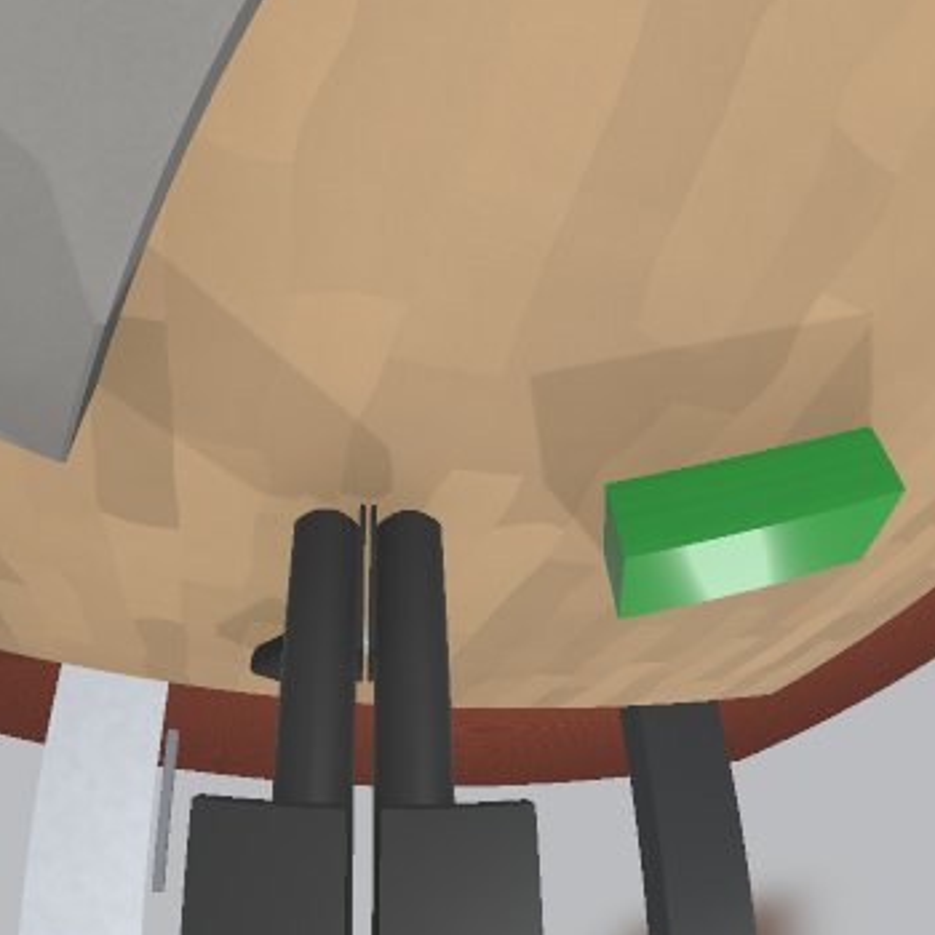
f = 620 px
What side-to-side motion aligns the claw with the block located at [746, 522]? No need to be exact. Tell me briefly.
Answer:
74mm right, approximately.
how much to nudge the hand left or right for the block located at [44, 156]
No need to be exact. Tell me briefly.
Answer:
Best guess: 30mm left.
Along the approach direction, how far must the gripper still advance to reach point [196, 158]? No need to be exact. Tell me briefly.
Answer:
I'd say 7mm.
